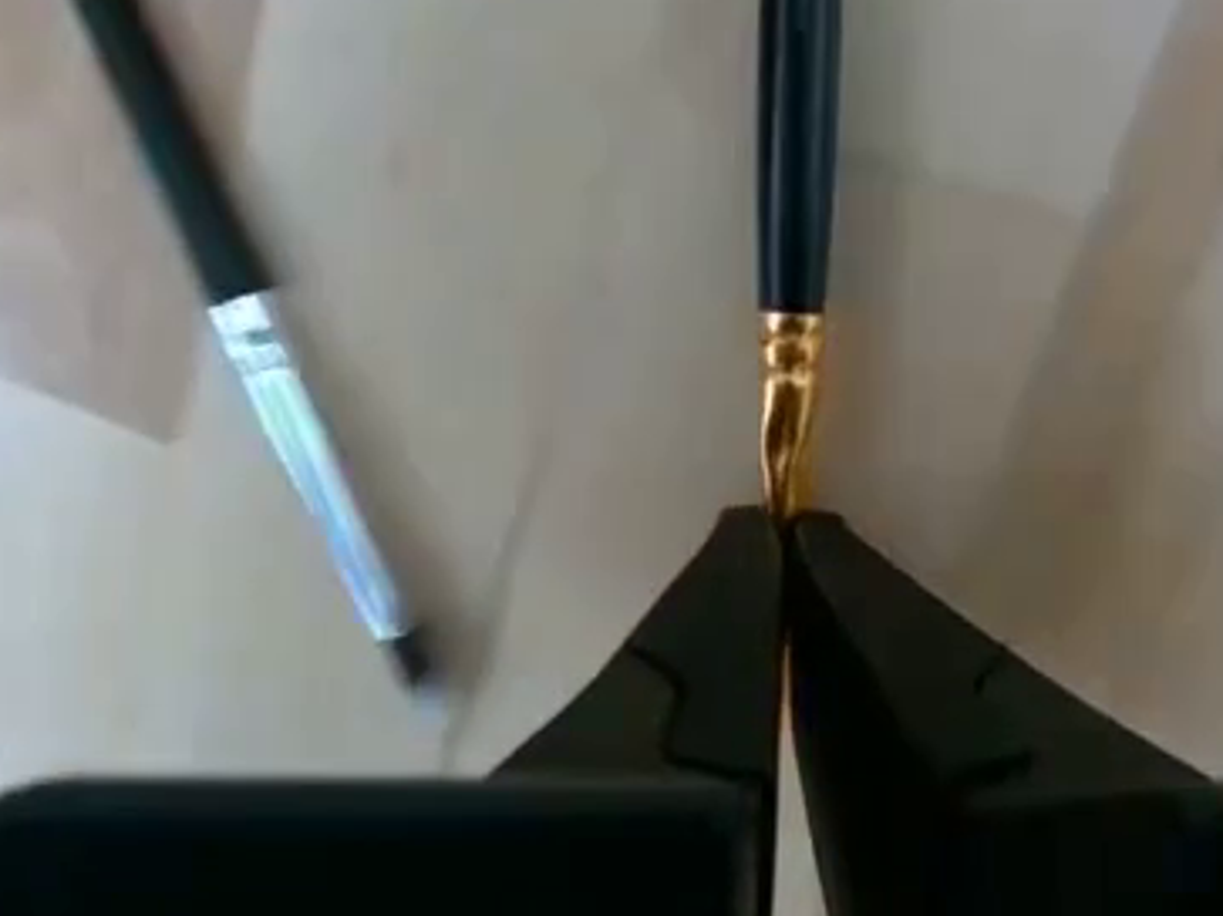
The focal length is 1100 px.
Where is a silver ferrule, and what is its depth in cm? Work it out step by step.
Pixel: (247, 318)
Opposite edges: (236, 296), (381, 637)
Apparent size = √((381 − 236)² + (637 − 296)²) = 371 px
Actual size ≈ 4.2 cm
Distance from the camera = focal length × actual size / apparent size = 1100 × 4.2 / 371 = 12.5 cm
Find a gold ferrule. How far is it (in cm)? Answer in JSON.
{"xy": [793, 335], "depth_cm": 10.3}
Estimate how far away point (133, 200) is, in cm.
12.3
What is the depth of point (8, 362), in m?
0.132
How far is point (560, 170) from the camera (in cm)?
11.0
